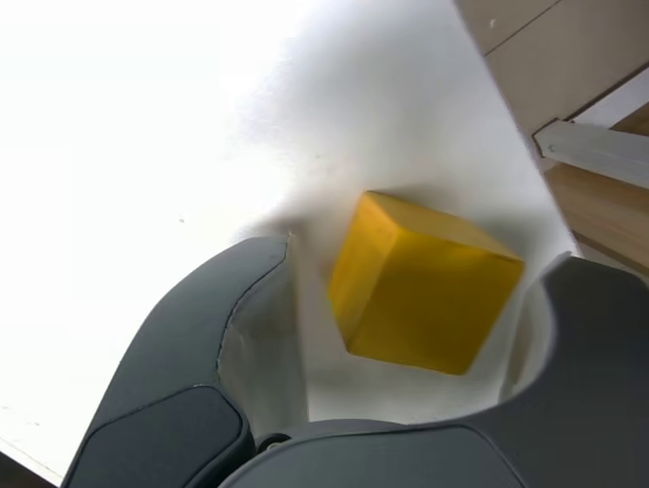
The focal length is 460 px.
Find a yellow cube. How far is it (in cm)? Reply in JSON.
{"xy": [430, 287], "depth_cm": 12.7}
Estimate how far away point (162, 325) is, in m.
0.090
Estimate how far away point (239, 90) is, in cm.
13.8
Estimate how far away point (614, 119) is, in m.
0.834
